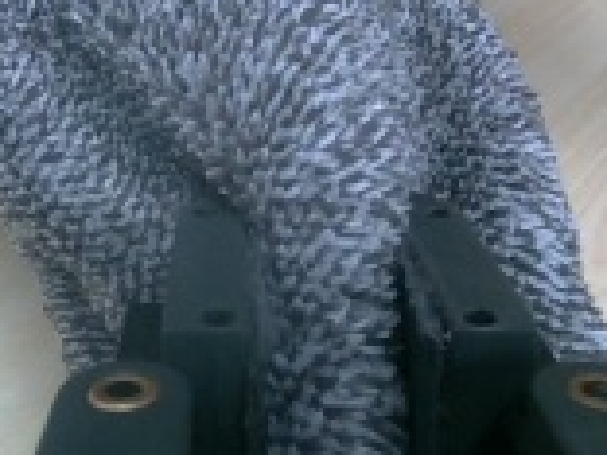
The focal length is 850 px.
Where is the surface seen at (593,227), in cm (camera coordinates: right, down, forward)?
(8.0, 0.0, 24.3)

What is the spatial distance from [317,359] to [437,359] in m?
0.015

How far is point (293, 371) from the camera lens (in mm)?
88

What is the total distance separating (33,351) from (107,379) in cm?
11.2

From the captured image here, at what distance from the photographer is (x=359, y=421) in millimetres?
85

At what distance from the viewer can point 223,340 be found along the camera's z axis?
73mm

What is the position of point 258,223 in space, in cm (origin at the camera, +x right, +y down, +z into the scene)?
(-0.5, 0.0, 9.5)

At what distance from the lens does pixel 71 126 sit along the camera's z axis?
110 millimetres

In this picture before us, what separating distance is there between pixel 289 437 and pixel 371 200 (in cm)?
2.7

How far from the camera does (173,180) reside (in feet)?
0.350

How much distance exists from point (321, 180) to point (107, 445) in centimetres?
4.4

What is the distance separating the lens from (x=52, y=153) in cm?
10.8

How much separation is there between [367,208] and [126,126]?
37mm

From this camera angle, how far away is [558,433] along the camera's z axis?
6.7 centimetres

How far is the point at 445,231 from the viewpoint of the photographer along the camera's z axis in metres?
0.093

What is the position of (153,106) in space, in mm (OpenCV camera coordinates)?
(-20, -16, 111)

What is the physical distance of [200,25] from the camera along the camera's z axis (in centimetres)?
11.4
